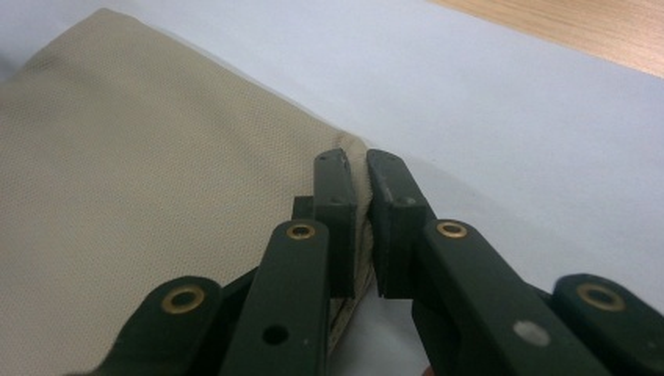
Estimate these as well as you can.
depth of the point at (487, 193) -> ~107 millimeters
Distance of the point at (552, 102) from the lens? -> ~119 millimeters
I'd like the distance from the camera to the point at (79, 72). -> ~146 millimeters
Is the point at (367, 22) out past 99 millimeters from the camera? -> yes
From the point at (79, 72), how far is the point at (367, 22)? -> ~128 millimeters
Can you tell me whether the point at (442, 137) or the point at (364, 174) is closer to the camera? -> the point at (364, 174)
